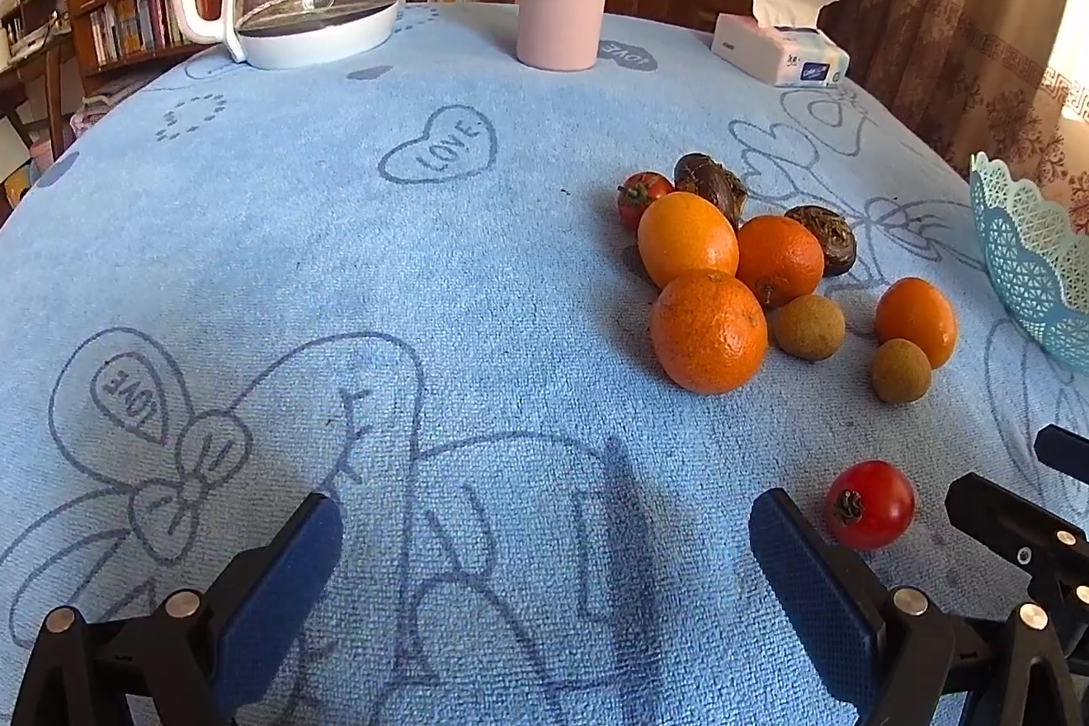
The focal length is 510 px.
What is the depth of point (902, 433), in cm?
15.8
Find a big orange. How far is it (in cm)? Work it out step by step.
Pixel: (707, 325)
Opposite edges: (691, 271), (725, 391)
Apparent size = sqrt((725 - 691)**2 + (391 - 271)**2) = 125 px
Physical size ~ 3.8 cm
Distance = focal length * physical size / apparent size = 510 * 3.8 / 125 = 15.5 cm
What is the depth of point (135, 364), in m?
0.137
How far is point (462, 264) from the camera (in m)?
0.187
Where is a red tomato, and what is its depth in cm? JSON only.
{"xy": [872, 500], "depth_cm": 11.7}
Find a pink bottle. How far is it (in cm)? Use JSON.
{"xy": [565, 16], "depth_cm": 30.6}
